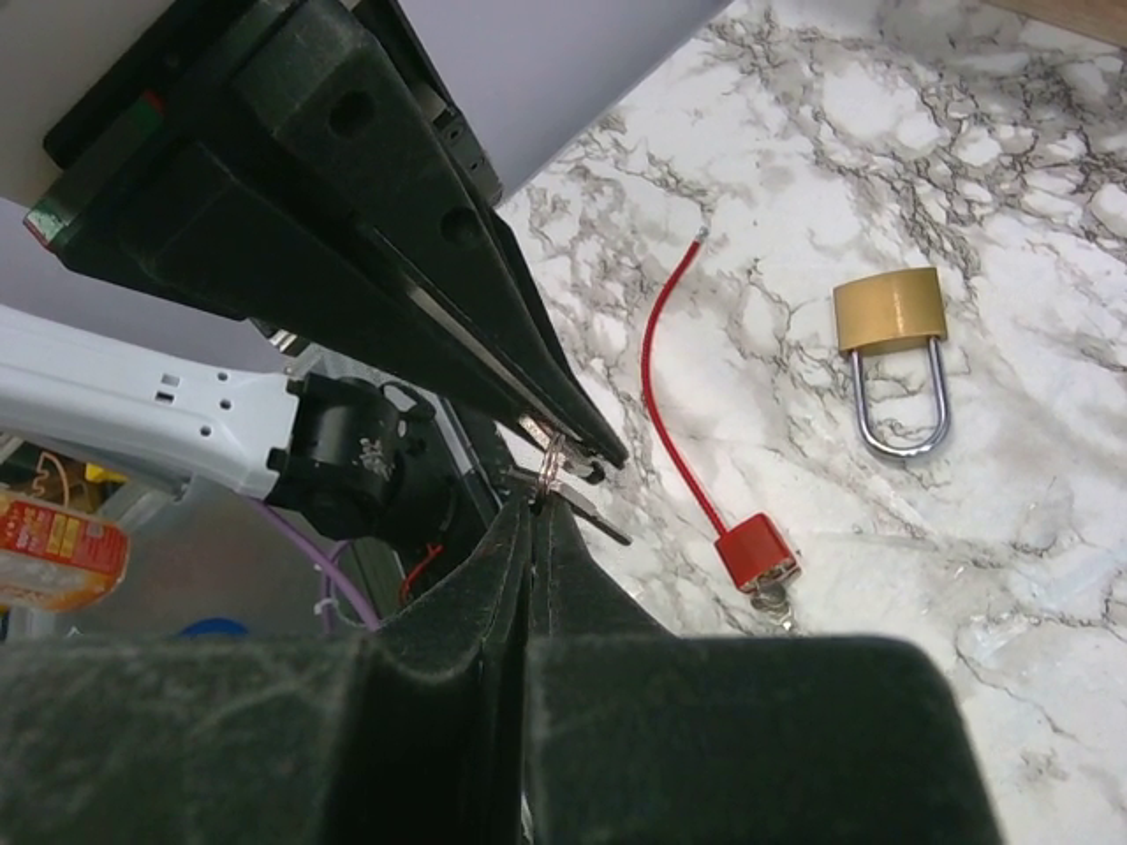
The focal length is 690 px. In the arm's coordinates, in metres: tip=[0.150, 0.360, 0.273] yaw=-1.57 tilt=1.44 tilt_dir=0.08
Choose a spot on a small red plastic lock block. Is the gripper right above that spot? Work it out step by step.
Small red plastic lock block: at (752, 550)
Going straight down, the gripper lands at: (809, 699)
Offset right in the picture ~ -0.012 m
Offset up in the picture ~ 0.074 m
Picture right, in the arm's axes = (cos(yaw), sin(yaw)) = (cos(-1.57), sin(-1.57)) = (0.001, -1.000)
Picture up, in the arm's axes = (-sin(yaw), cos(yaw)) = (1.000, 0.001)
Move = offset right * picture right + offset up * picture up = -0.012 * (0.001, -1.000) + 0.074 * (1.000, 0.001) = (0.074, 0.012) m
Target = tip + move = (0.150, 0.360) + (0.074, 0.012) = (0.224, 0.372) m
Distance to move = sqrt(0.074**2 + 0.012**2) = 0.075 m
Lined up (within 0.02 m)? 0.075 >= 0.02, so no
